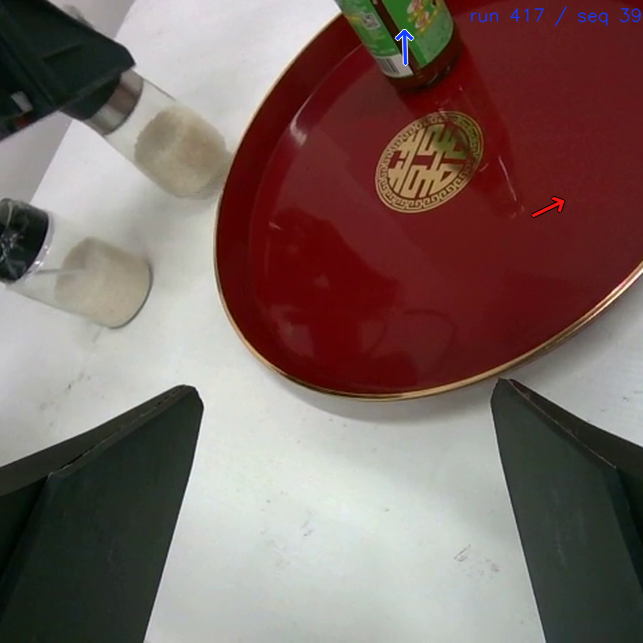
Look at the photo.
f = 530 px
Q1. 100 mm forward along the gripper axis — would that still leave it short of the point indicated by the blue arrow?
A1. Yes.

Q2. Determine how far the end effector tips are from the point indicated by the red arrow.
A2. 168 mm.

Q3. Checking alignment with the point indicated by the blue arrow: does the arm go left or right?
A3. Right.

